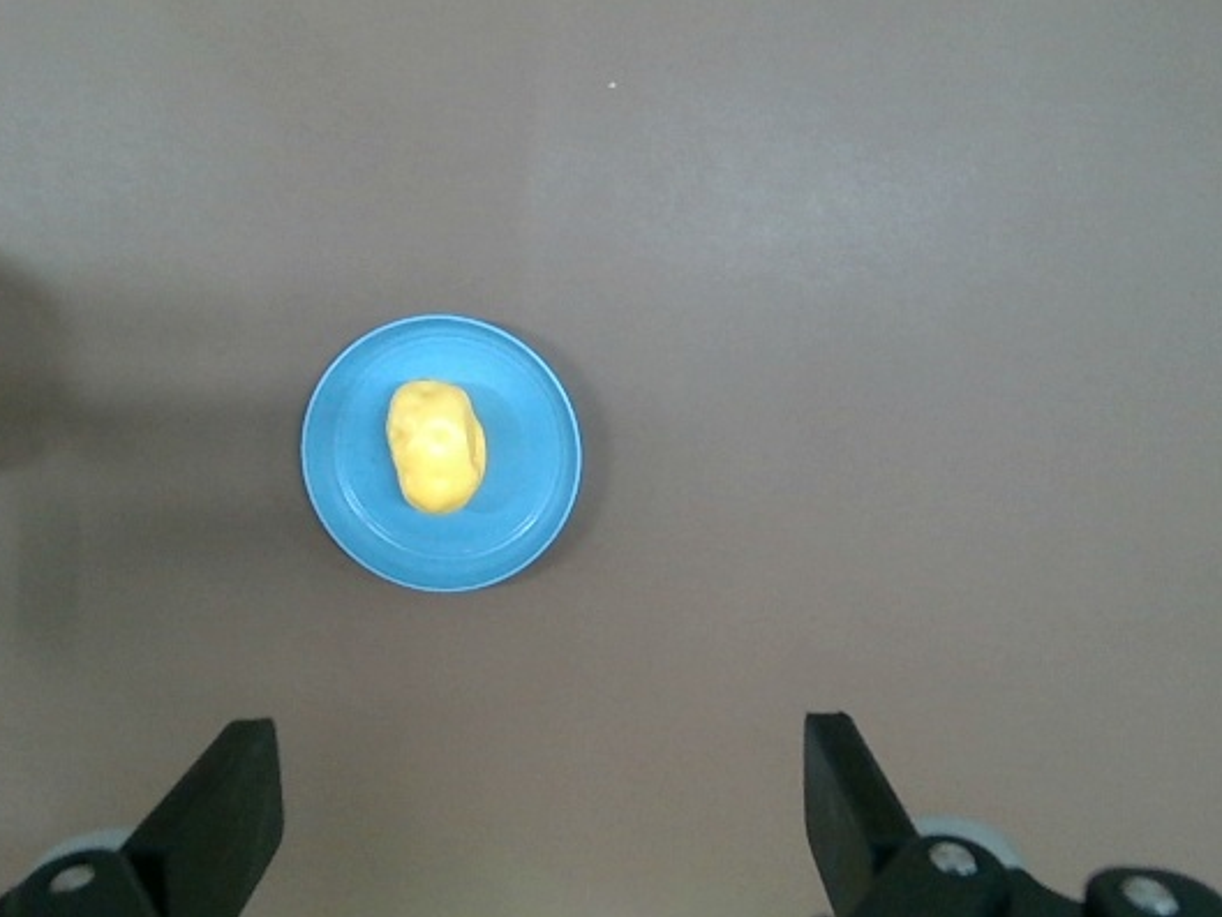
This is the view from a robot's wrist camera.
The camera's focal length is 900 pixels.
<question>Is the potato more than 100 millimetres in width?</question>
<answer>no</answer>
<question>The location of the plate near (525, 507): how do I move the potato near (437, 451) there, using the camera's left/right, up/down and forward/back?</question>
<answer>53 millimetres to the right, 43 millimetres down, 55 millimetres forward</answer>
